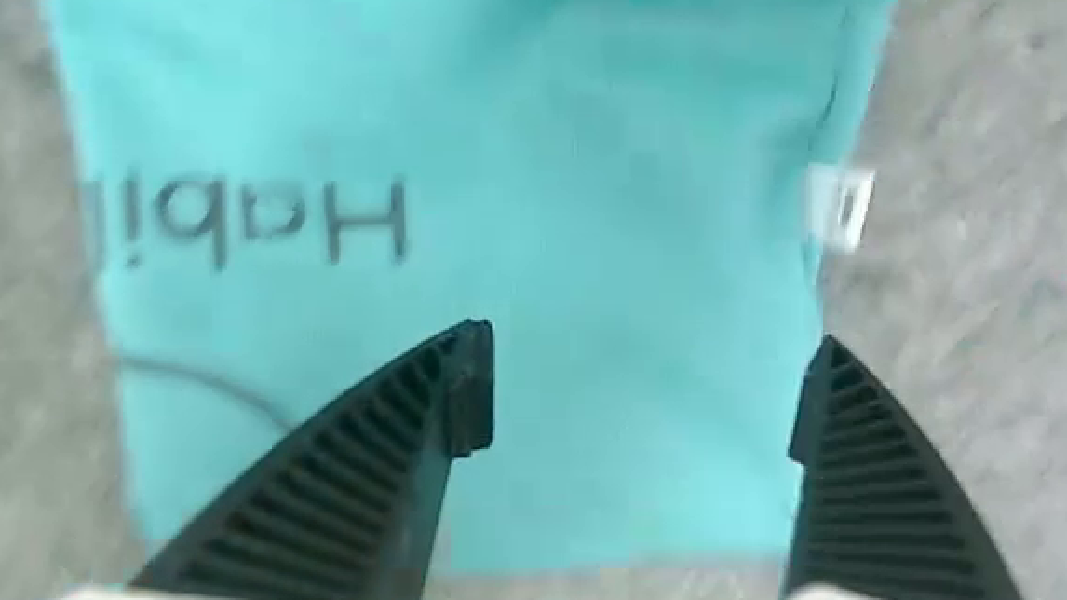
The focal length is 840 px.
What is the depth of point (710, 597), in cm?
22.1
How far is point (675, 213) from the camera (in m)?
0.172
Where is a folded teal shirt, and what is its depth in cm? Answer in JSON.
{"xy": [447, 99], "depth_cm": 16.7}
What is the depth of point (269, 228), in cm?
17.0
